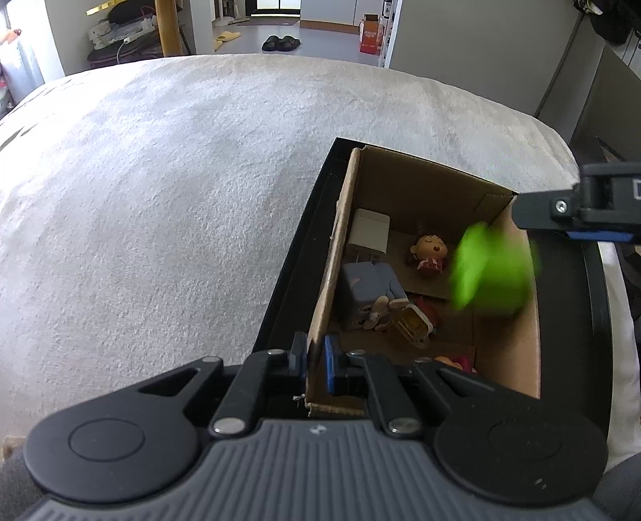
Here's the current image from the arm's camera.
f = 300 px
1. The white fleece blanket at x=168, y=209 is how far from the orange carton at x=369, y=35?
~2.054 m
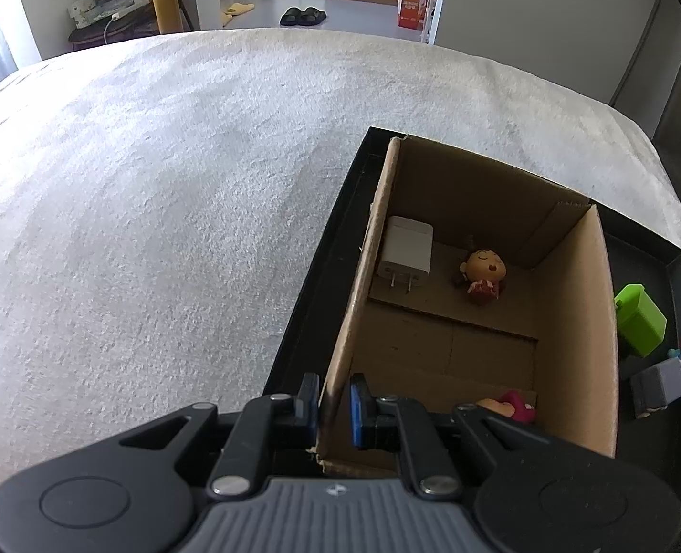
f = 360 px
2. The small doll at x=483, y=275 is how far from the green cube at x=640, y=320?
~0.153 m
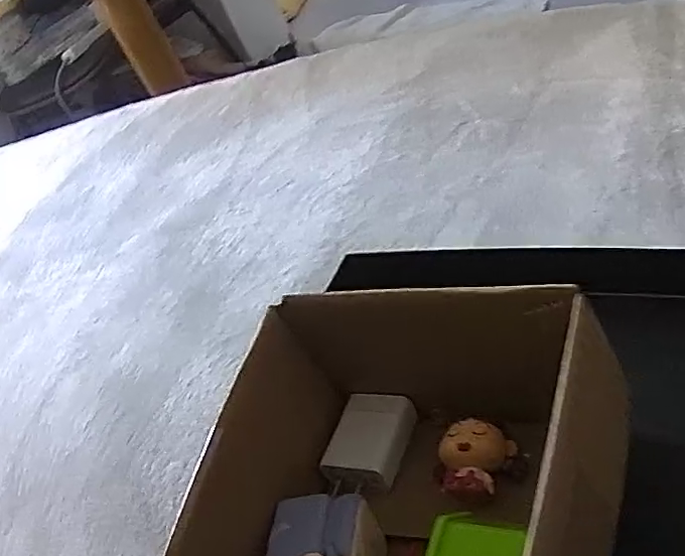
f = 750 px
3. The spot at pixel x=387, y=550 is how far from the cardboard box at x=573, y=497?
~0.118 m
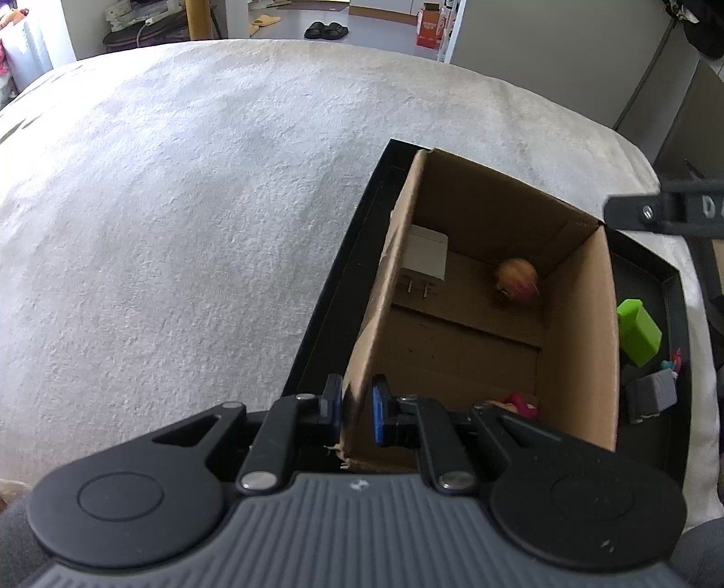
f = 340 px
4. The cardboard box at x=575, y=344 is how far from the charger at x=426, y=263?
~0.126 m
